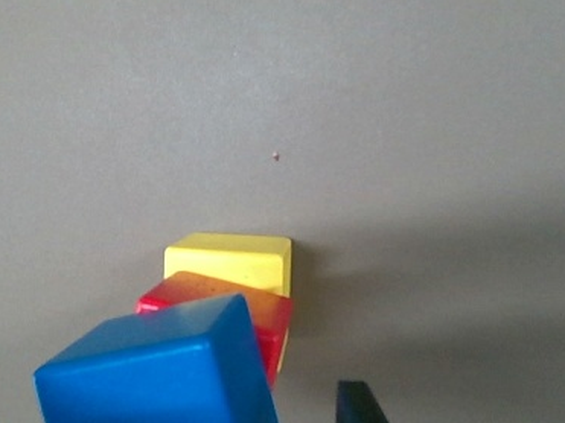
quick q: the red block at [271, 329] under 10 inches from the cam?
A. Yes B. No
A
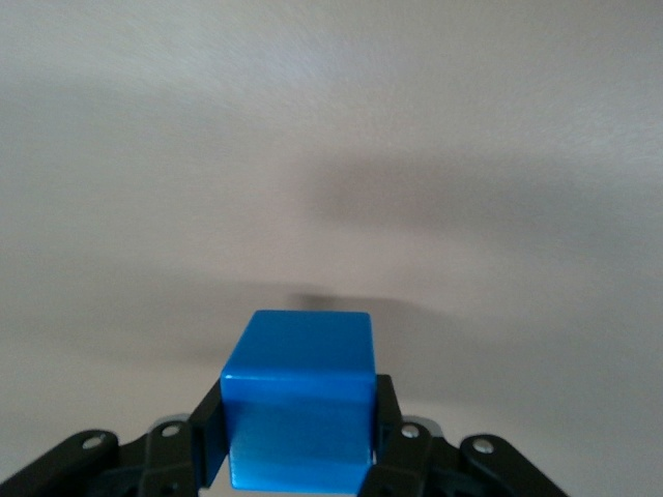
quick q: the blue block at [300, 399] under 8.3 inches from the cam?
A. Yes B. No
A
